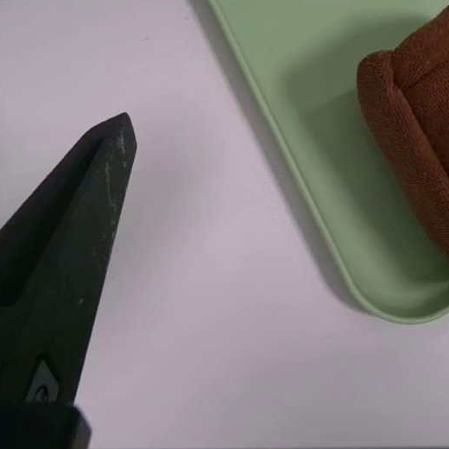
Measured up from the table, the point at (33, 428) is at 20.3 centimetres.
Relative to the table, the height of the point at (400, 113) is 5.8 centimetres.
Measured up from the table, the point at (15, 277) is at 18.2 centimetres.
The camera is 26.7 centimetres above the table.
